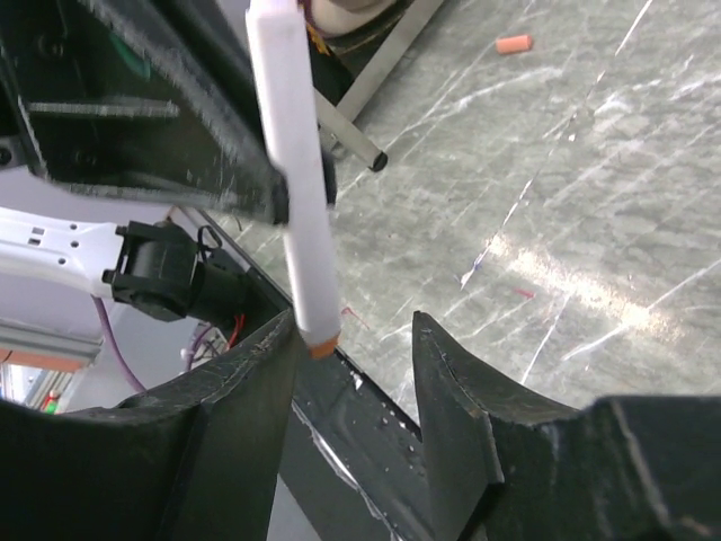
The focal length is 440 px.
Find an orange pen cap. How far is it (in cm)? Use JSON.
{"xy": [514, 44], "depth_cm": 40.7}
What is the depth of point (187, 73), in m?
0.102
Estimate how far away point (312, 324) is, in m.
0.126
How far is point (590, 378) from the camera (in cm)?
28.2
